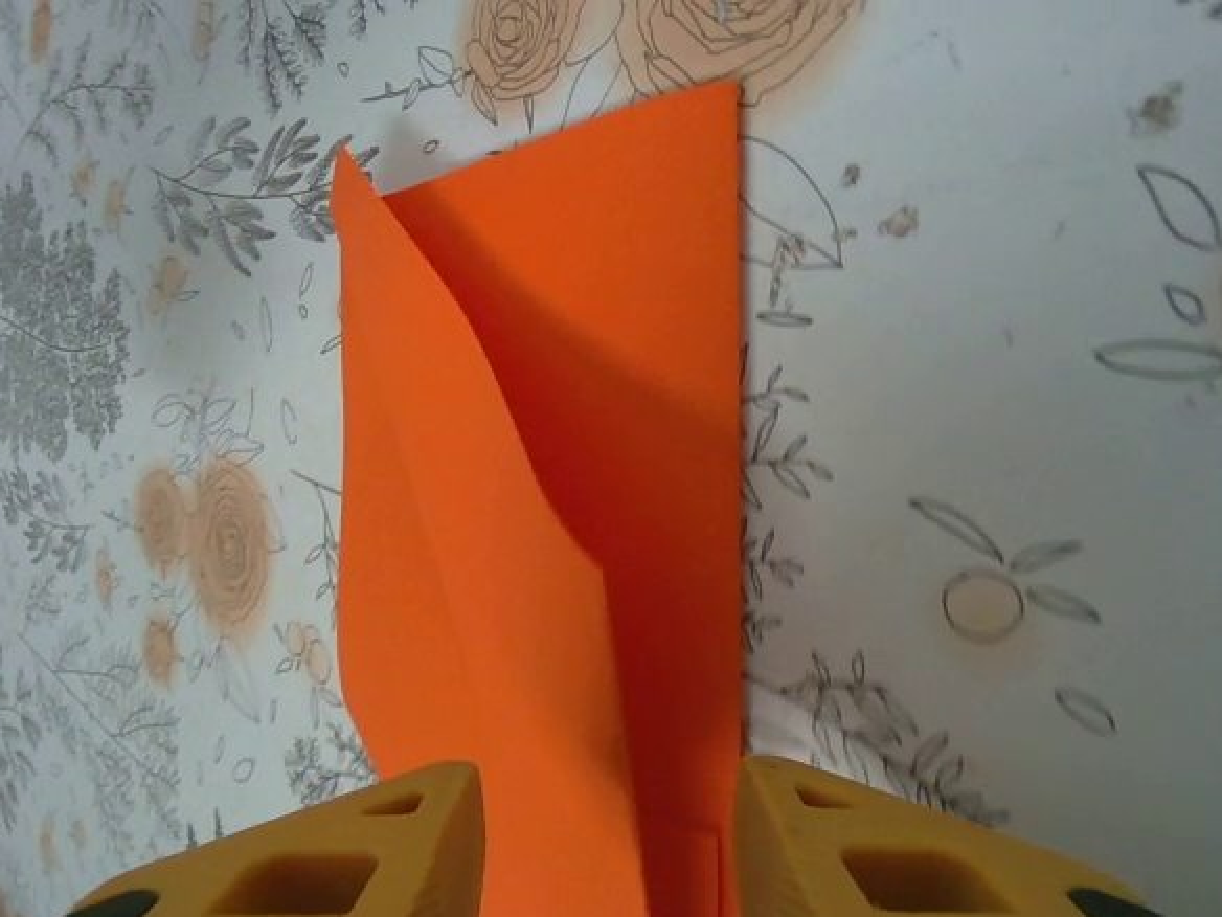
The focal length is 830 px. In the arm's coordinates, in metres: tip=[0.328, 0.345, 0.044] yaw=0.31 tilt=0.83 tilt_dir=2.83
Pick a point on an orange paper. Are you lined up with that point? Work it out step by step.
Orange paper: at (540, 606)
Going straight down, the gripper lands at: (735, 748)
Error right in the image ≈ -0.026 m
Error up in the image ≈ 0.019 m
Image right, in the arm's axes = (cos(yaw), sin(yaw)) = (cos(0.31), sin(0.31)) = (0.952, 0.305)
Image up, in the arm's axes = (-sin(yaw), cos(yaw)) = (-0.305, 0.952)
Move = error right × image right + error up × image up = -0.026 × (0.952, 0.305) + 0.019 × (-0.305, 0.952) = (-0.031, 0.010) m
Target = tip + move = (0.328, 0.345) + (-0.031, 0.010) = (0.297, 0.355) m
Distance to move = √((-0.031)² + 0.010²) = 0.033 m
Lined up (within 0.02 m)? 0.033 ≥ 0.02, so no
